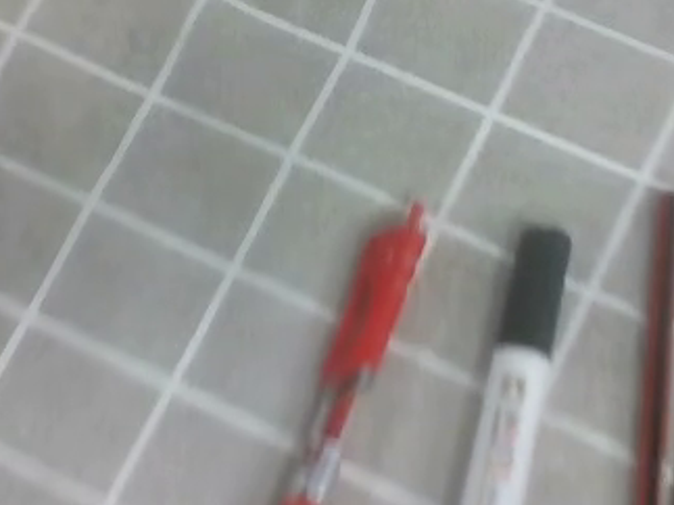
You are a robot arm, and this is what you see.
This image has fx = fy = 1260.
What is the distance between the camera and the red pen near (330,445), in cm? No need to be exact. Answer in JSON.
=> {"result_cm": 35}
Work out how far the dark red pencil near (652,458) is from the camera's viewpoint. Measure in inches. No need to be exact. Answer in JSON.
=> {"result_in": 14}
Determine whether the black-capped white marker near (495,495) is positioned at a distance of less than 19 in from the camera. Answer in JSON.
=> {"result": true}
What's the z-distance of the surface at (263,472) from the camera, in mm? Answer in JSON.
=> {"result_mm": 357}
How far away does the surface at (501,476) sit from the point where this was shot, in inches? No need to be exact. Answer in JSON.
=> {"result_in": 14}
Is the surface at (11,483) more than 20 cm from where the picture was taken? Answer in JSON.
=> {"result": true}
